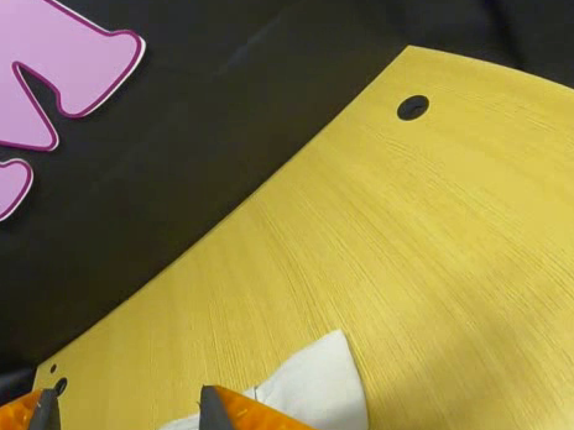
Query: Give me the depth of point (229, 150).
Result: 63.7 cm
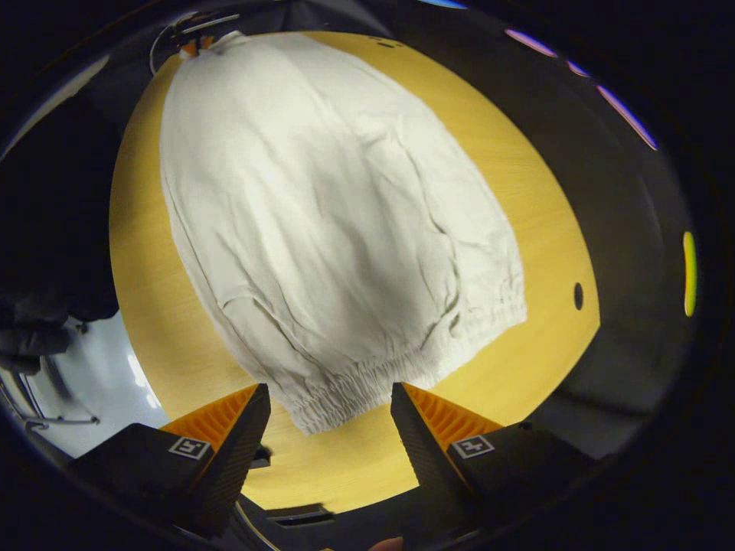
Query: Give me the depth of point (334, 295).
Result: 18.5 cm
